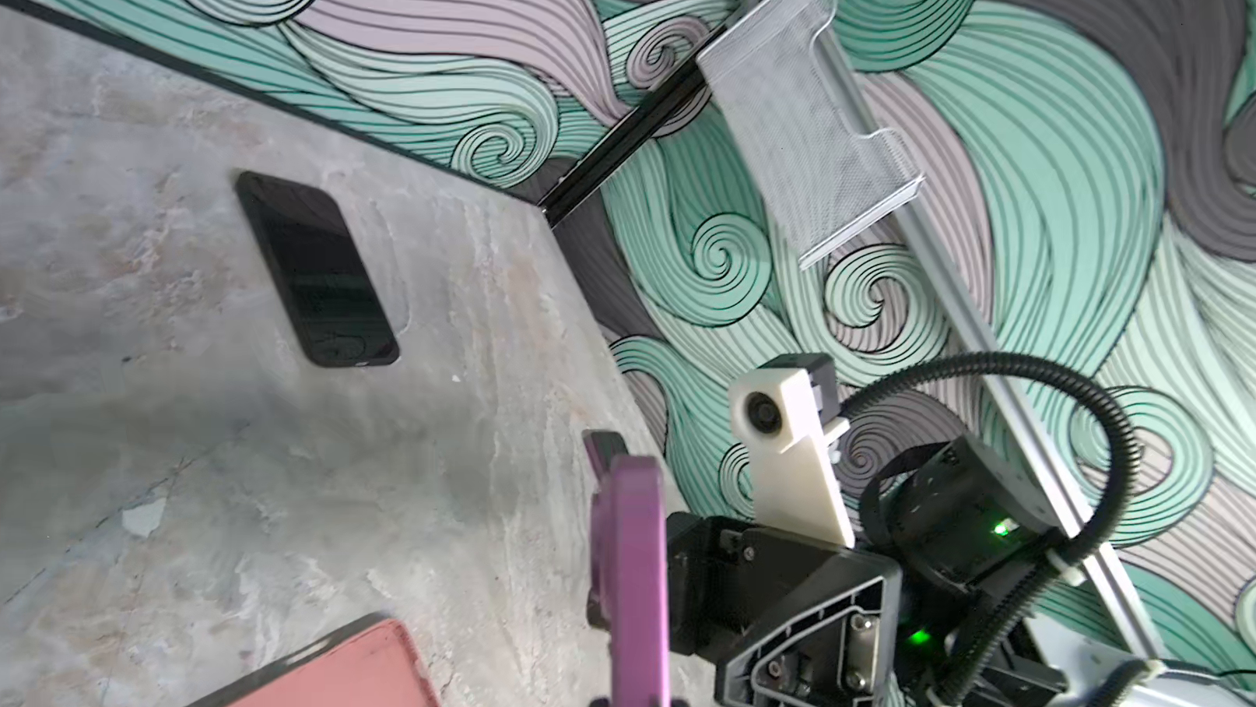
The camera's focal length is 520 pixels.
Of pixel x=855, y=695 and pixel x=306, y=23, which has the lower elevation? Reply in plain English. Pixel x=306, y=23 is lower.
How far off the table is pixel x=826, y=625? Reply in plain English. It's 256 mm up.
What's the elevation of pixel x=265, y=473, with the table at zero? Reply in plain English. It's 0 mm up.
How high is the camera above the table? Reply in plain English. It's 322 mm up.
